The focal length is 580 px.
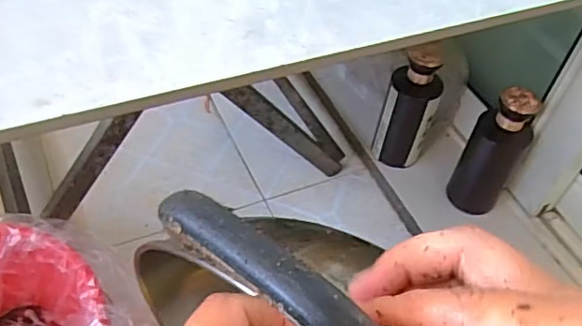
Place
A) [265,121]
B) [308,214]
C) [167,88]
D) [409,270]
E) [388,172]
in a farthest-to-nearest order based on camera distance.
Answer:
[388,172], [308,214], [265,121], [167,88], [409,270]

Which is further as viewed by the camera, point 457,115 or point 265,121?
point 457,115

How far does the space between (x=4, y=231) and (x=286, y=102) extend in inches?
18.80

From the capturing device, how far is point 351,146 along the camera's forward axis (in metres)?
1.008

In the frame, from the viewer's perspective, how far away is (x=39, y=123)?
283 millimetres

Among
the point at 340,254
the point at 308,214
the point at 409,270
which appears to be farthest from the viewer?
the point at 308,214

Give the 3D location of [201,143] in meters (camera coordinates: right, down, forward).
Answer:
(-0.148, -0.032, 0.956)

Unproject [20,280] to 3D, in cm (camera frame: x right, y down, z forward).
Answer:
(-29.3, 12.7, 62.4)

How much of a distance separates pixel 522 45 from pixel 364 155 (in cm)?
30.5

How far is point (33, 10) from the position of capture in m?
0.332

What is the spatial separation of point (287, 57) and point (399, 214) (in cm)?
63.1

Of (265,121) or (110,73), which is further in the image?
(265,121)

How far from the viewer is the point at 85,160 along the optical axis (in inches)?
27.84

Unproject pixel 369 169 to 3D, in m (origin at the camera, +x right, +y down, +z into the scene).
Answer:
(0.133, 0.010, 0.981)

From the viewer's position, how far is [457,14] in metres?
0.373

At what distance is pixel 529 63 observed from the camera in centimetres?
86.5

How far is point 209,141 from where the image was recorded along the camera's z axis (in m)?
0.969

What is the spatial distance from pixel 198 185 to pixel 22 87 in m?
0.626

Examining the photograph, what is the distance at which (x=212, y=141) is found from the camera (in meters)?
0.972

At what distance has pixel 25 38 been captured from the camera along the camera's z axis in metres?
0.316

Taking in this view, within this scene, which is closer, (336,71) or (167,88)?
(167,88)

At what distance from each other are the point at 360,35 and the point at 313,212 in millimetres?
573

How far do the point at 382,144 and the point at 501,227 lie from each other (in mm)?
224
